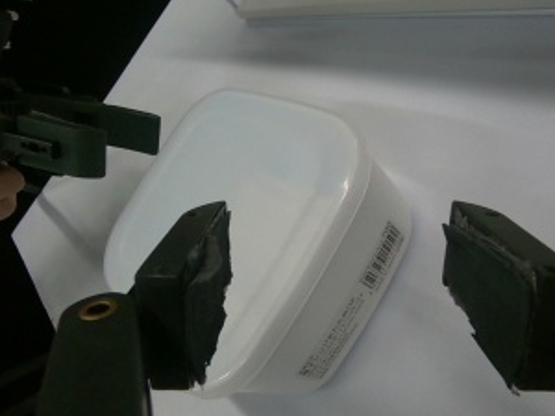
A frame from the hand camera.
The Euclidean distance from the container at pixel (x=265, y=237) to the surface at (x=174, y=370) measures 0.077 m.
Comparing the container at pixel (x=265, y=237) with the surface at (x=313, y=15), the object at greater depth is the surface at (x=313, y=15).
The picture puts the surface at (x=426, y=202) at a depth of 0.182 m.
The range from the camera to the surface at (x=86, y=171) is 0.188 m.
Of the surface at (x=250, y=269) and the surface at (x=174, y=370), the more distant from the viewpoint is the surface at (x=250, y=269).
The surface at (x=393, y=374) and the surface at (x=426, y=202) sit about 0.077 m from each other.
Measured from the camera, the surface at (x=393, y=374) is 0.160 m away.
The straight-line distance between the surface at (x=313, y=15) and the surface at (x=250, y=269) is 0.220 m.
